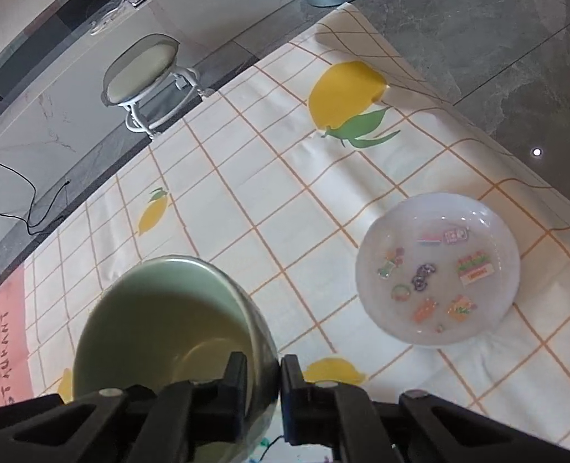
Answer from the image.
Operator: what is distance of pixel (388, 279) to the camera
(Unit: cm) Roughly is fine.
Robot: It's 24 centimetres away.
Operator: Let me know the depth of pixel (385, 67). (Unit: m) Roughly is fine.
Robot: I'd say 0.39 metres.
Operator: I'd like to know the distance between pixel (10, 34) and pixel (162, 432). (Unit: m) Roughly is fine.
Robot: ~1.62 metres
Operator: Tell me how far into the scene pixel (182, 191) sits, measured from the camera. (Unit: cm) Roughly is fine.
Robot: 36 centimetres.
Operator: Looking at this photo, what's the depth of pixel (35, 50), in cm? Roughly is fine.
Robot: The camera is 124 centimetres from pixel (35, 50).
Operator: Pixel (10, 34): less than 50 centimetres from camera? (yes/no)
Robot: No.
